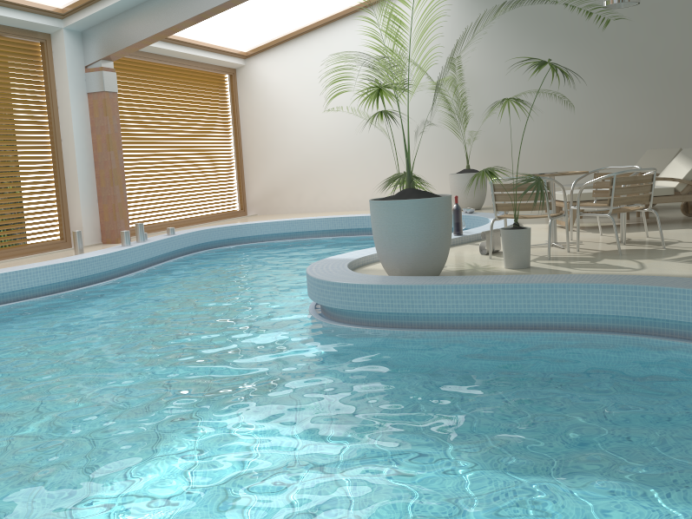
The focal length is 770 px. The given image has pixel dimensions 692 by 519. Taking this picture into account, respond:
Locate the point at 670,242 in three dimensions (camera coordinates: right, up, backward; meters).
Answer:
(3.08, 0.16, -7.30)

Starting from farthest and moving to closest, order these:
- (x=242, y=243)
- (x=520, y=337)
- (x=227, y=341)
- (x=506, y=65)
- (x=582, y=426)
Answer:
(x=506, y=65) > (x=242, y=243) > (x=227, y=341) > (x=520, y=337) > (x=582, y=426)

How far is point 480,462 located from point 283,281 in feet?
17.4

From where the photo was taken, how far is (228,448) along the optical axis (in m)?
3.40

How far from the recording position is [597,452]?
3.08 metres

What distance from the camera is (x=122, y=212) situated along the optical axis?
11.3 metres

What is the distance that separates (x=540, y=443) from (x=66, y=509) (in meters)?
1.88

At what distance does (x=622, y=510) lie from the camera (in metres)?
2.58

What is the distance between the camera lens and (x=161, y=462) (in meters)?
3.29

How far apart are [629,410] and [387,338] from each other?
2020 mm

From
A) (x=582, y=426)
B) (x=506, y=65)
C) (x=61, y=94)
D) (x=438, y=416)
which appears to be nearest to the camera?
(x=582, y=426)

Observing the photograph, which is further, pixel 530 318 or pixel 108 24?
pixel 108 24

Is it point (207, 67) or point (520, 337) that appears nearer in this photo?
point (520, 337)

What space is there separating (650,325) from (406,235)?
1.87 m

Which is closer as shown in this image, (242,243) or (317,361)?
(317,361)

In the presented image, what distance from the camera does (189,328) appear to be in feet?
19.8

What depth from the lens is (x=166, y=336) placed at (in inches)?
229

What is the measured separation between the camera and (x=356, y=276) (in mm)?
5920

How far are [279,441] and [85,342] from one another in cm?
288

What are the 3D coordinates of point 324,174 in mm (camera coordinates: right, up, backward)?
(-431, 1684, -15268)

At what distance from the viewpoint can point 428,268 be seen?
235 inches

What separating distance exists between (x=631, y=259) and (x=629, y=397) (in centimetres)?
298

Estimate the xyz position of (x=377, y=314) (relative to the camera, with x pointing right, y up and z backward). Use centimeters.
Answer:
(23, -40, -565)
